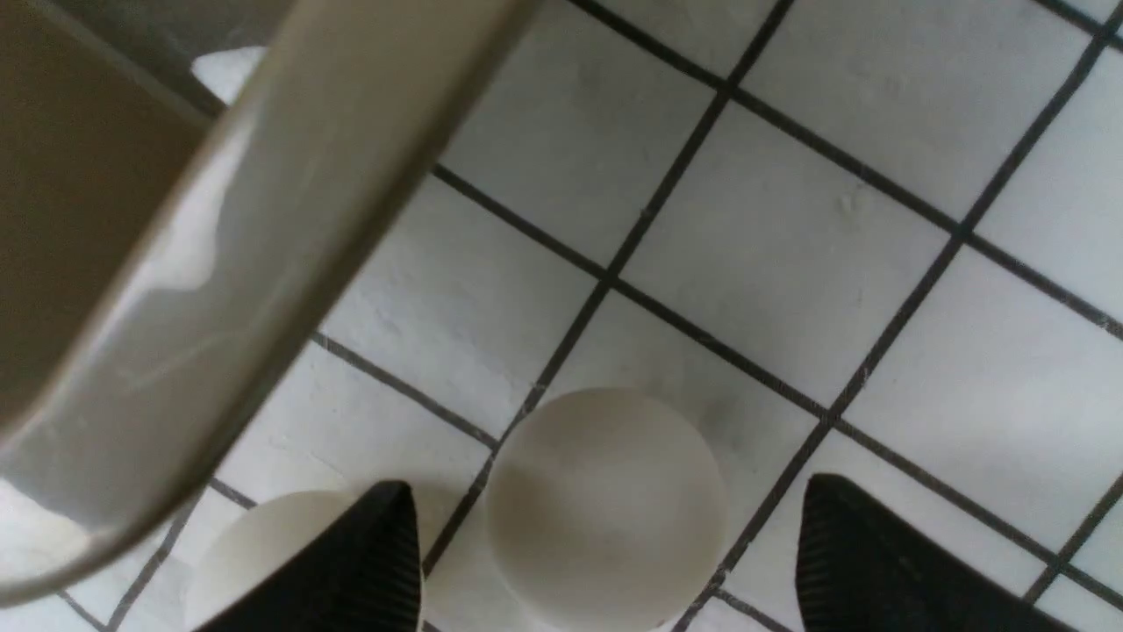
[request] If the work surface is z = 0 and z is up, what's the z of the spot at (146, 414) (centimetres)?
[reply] around 8.8 centimeters
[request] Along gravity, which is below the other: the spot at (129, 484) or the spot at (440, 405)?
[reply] the spot at (440, 405)
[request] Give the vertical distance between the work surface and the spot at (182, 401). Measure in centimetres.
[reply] around 8.8 centimeters
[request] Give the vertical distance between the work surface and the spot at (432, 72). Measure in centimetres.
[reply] around 8.8 centimeters
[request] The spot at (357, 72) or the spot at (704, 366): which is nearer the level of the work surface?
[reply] the spot at (704, 366)
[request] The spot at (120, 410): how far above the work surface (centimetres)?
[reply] around 8.9 centimeters
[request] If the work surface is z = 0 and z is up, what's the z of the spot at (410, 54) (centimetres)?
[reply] around 8.9 centimeters
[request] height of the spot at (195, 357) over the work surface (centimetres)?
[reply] around 8.9 centimeters
